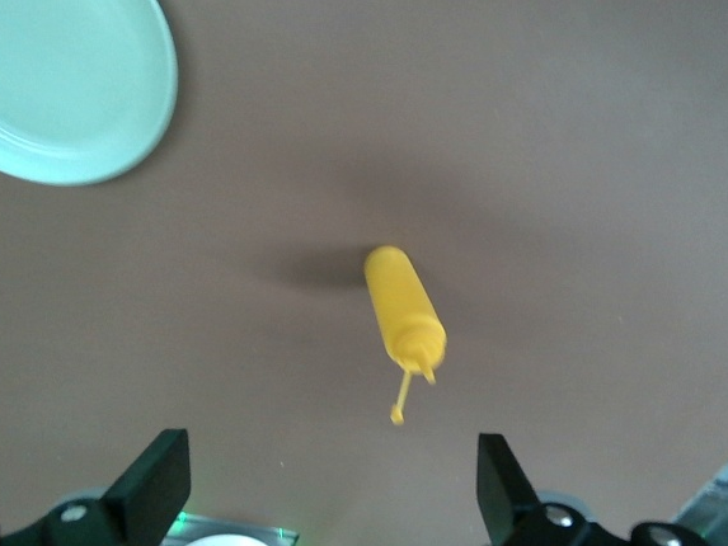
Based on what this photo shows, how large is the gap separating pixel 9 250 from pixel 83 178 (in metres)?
0.12

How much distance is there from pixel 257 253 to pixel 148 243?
10.1 centimetres

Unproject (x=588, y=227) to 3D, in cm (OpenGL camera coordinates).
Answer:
(23.5, 4.7, -50.9)

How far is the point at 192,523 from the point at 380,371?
33.8 centimetres

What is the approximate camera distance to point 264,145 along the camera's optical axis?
17.01 inches

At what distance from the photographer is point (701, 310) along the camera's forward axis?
583 mm

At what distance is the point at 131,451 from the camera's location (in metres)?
0.58

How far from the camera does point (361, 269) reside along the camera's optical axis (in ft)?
1.65

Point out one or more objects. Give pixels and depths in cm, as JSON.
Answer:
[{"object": "yellow squeeze bottle", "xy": [404, 307], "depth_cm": 39.3}]

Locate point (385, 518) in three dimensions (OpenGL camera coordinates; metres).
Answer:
(0.031, -0.348, -0.696)

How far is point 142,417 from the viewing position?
559 mm

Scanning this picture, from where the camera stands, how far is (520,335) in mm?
567

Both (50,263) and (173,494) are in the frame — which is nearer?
(173,494)

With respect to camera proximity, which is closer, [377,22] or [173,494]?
[173,494]

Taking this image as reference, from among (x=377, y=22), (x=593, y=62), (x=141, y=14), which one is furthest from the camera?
(x=593, y=62)

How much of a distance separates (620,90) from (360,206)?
0.26 meters

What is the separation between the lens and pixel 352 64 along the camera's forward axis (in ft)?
1.34

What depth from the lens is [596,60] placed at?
1.407 feet
